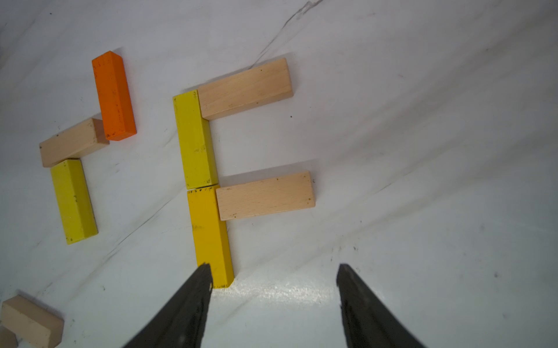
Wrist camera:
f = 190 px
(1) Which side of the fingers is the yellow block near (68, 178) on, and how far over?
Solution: To line the gripper up with the yellow block near (68, 178), it needs to move 23.6 cm left.
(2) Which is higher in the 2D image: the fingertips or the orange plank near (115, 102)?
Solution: The orange plank near (115, 102) is higher in the 2D image.
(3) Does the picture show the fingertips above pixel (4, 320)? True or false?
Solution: True.
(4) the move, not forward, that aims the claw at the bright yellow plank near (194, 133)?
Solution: Lining up the fingers on the bright yellow plank near (194, 133) means moving them 7.6 cm left and 3.1 cm up.
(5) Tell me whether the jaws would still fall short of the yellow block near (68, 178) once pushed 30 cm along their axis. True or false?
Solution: False.
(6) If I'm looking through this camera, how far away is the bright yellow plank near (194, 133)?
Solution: Looking through the camera, the bright yellow plank near (194, 133) is about 18.7 cm away.
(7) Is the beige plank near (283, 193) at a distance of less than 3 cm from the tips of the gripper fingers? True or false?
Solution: False.
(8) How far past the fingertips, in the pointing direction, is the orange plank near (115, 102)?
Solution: Looking down the gripper's axis, the fingertips are behind the orange plank near (115, 102) by 15.3 cm.
